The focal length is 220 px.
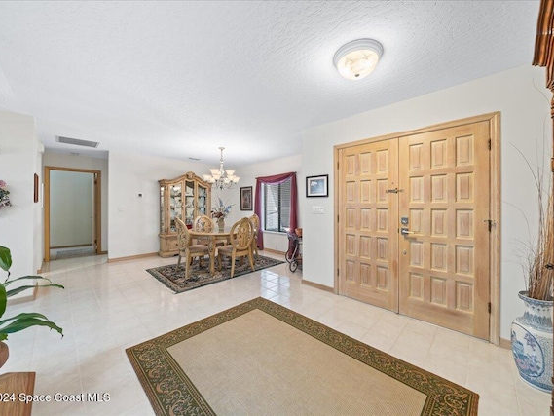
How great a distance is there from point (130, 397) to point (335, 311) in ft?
6.31

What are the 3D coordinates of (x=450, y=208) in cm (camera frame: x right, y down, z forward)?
(171, 0, 209)

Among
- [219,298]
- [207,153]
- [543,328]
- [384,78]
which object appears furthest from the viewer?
[207,153]

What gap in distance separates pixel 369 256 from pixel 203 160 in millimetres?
4768

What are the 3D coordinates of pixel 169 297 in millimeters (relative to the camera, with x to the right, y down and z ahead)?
(-1388, 1177, 3048)

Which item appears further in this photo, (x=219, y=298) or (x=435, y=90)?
(x=219, y=298)

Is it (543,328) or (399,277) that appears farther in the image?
(399,277)

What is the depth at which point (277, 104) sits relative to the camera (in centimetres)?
259

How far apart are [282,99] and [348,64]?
0.92 meters

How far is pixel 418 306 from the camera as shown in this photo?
2294mm

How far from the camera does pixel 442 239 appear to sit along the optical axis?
7.02 feet

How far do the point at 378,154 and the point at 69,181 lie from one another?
8.46 meters

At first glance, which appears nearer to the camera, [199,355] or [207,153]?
[199,355]

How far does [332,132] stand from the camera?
120 inches

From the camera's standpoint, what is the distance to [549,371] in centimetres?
134

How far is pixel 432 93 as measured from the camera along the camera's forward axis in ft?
7.20

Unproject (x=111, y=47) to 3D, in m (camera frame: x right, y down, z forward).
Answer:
(-1.18, -1.16, 1.70)

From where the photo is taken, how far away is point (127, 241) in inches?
206

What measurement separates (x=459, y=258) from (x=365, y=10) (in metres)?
2.20

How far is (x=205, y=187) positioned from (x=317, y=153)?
12.7 ft

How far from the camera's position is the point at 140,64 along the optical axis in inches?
74.7

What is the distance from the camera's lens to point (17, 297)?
2.95 meters

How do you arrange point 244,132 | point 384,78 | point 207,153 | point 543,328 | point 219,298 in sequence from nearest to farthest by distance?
1. point 543,328
2. point 384,78
3. point 219,298
4. point 244,132
5. point 207,153
